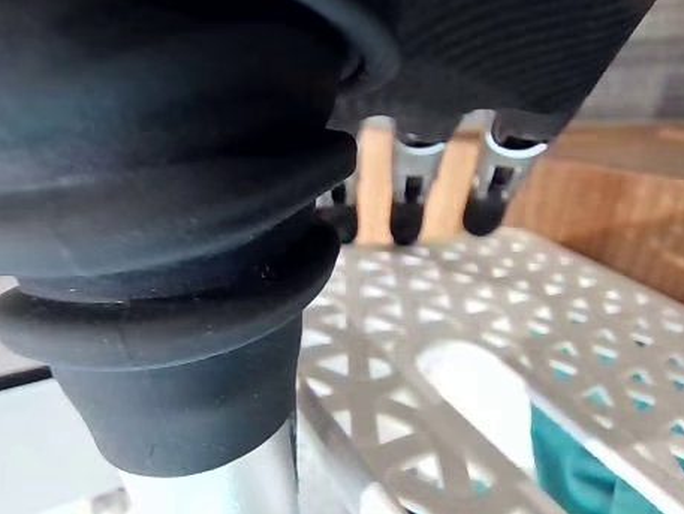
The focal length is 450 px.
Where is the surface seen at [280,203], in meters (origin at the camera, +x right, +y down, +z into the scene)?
(-0.007, -0.006, 0.052)

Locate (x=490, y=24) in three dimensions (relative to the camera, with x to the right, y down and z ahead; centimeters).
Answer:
(2.1, -3.3, 6.3)

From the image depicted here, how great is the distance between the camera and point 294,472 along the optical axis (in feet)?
0.28

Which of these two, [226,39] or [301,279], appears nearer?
[226,39]

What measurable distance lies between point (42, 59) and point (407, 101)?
0.06 metres

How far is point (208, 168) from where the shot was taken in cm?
4.8

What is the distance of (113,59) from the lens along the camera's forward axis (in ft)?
0.13

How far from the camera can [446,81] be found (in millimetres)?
76

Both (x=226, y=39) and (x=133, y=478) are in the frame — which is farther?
(x=133, y=478)

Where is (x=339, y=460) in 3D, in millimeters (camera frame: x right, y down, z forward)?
(-1, 49, 108)

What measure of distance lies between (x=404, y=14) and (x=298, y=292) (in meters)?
0.04

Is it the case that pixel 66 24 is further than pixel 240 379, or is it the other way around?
pixel 240 379

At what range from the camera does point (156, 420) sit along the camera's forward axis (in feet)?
0.21

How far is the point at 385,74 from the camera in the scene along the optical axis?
6.7 centimetres

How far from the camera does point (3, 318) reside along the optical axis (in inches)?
2.27

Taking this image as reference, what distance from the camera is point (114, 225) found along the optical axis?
0.149 feet

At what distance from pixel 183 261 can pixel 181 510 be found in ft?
0.15

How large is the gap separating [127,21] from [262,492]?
70 mm

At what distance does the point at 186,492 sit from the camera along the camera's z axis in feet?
0.24
